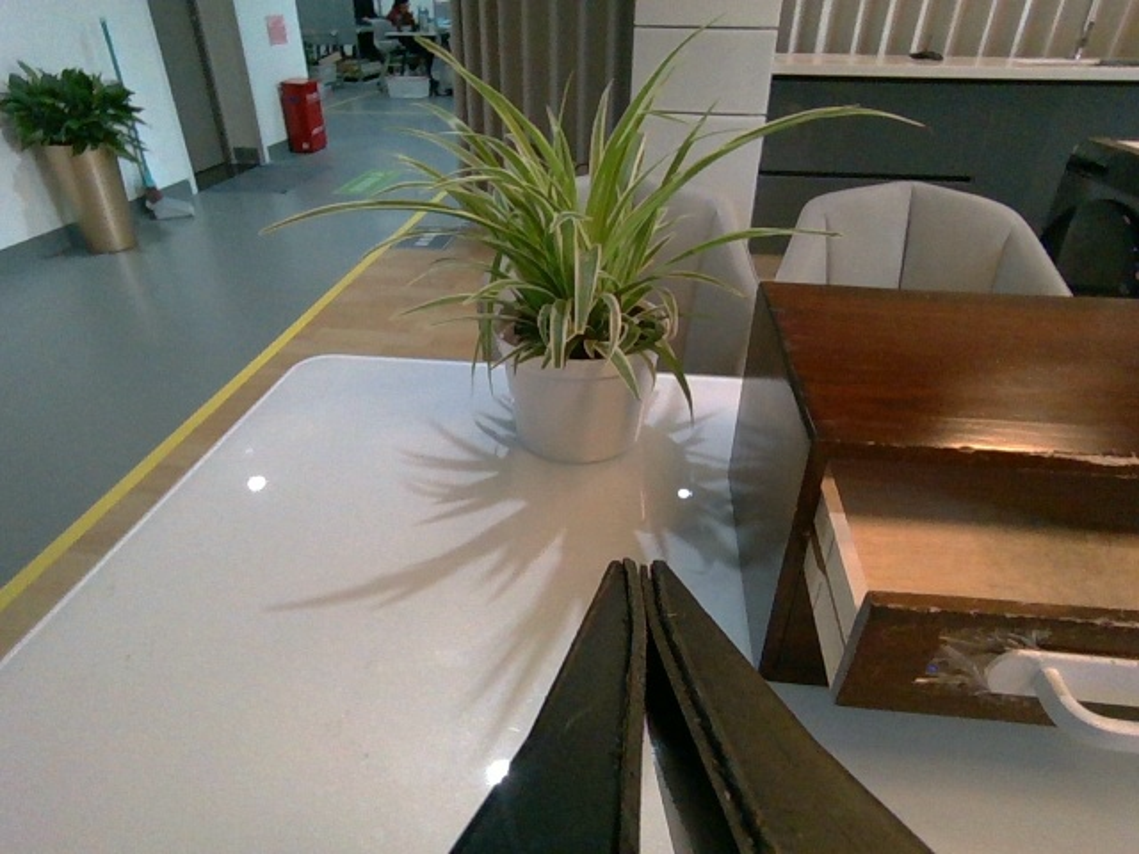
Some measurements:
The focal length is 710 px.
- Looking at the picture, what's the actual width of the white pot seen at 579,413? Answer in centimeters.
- 13.1 centimeters
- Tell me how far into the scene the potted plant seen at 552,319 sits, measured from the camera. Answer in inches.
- 22.9 inches
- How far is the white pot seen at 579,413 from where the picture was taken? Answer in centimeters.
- 69.6 centimeters
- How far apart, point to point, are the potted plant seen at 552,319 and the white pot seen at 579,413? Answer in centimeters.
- 13.7 centimeters
